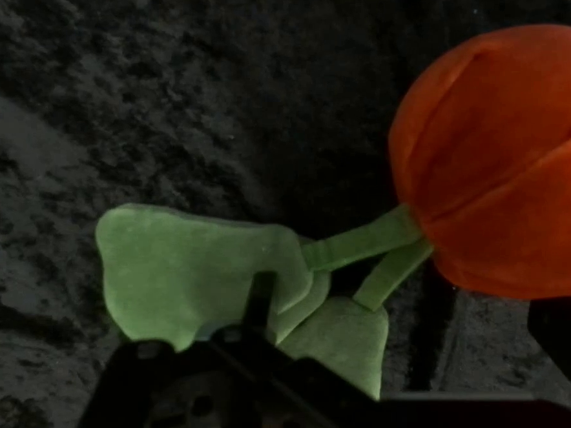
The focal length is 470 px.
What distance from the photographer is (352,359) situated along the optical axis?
0.589 ft

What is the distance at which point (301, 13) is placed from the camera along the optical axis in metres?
0.174

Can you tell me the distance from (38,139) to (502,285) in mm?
182

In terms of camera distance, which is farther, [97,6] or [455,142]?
[97,6]

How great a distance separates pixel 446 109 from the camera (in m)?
0.127

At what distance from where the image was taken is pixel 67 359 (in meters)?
0.233

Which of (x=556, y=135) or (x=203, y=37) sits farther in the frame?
(x=203, y=37)

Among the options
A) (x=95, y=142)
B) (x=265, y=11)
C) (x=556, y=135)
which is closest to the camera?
(x=556, y=135)

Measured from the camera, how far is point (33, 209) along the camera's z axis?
20.9 cm

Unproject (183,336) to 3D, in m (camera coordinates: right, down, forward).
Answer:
(-0.040, 0.048, 0.190)

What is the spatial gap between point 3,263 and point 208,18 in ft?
0.463

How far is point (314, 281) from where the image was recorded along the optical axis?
181mm

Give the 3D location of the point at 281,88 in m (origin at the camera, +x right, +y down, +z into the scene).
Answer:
(-0.001, -0.048, 0.183)

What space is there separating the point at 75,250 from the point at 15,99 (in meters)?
0.066

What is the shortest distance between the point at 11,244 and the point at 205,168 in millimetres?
95

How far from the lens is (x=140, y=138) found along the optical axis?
0.639 feet

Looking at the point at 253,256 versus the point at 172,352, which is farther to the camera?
the point at 253,256

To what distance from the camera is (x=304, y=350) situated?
0.596 ft

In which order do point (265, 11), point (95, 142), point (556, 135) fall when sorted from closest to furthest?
1. point (556, 135)
2. point (265, 11)
3. point (95, 142)

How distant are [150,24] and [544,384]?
228 mm

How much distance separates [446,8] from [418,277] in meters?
0.106

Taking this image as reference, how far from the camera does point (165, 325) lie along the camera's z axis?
7.52 inches

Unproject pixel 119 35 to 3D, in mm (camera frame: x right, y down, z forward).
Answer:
(-62, -67, 183)
